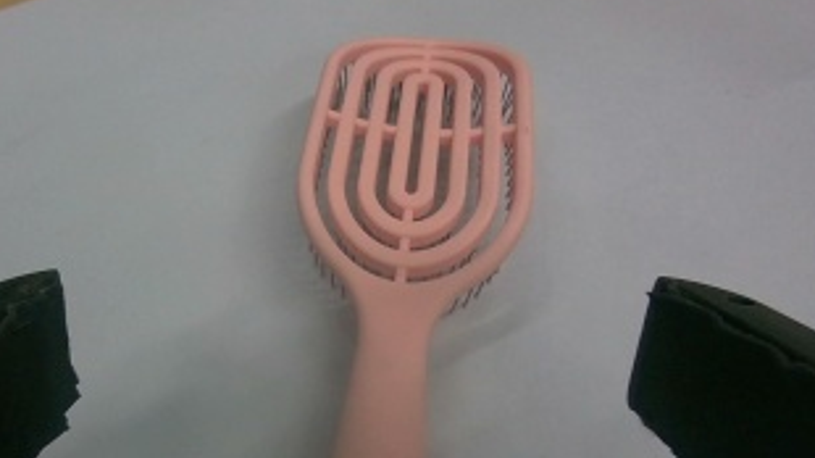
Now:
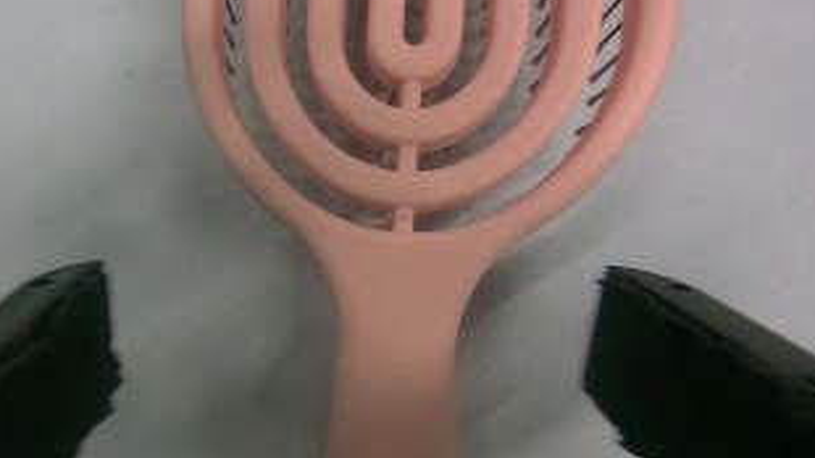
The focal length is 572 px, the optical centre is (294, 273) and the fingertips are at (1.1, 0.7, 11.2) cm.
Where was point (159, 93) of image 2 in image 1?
[262, 228]
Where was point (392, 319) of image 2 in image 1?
[390, 328]
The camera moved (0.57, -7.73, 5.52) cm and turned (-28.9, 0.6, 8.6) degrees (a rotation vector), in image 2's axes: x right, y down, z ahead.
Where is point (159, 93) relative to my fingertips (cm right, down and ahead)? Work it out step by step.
In image 1: (262, 228)
Lens distortion: small
Without the rotation = (262, 228) rotated by (28.9, -0.6, -8.6) degrees = (217, -95)
Shift in y = -95 - 93 = -188 px
Pixels from centre = -95 - 273 = -368 px
Depth = (focal length · move down - pixels from centre · move ahead) / shift = (572 · (-7.73) - (-368) · 5.52) / (-188) = (-4421.56 - (-2031.36)) / (-188) = -2390.2 / (-188) = 12.7 cm
Right of the camera = (x - centre x) · depth / focal length = (159 - 294) · 12.7 / 572 = -3.0 cm
Down from the camera = (y - centre y) · depth / focal length = (93 - 273) · 12.7 / 572 = -4.0 cm
From the fingertips = (right, down, depth) - fingertips = (-3.0, -4.0, 12.7) - (1.1, 0.7, 11.2) = (-4.1, -4.7, 1.5) cm
Would closing now pinch that exact spot? no
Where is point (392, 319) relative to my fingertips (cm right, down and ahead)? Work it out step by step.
In image 1: (390, 328)
Lens distortion: small
Without the rotation = (390, 328) rotated by (28.9, -0.6, -8.6) degrees = (377, 10)
Shift in y = 10 - 319 = -309 px
Pixels from centre = 10 - 273 = -263 px
Depth = (focal length · move down - pixels from centre · move ahead) / shift = (572 · (-7.73) - (-263) · 5.52) / (-309) = (-4421.56 - (-1451.76)) / (-309) = -2969.8 / (-309) = 9.6 cm
Right of the camera = (x - centre x) · depth / focal length = (392 - 294) · 9.6 / 572 = 1.6 cm
Down from the camera = (y - centre y) · depth / focal length = (319 - 273) · 9.6 / 572 = 0.8 cm
From the fingertips = (right, down, depth) - fingertips = (1.6, 0.8, 9.6) - (1.1, 0.7, 11.2) = (0.5, 0.1, -1.6) cm
Would closing now pinch that exact spot? yes
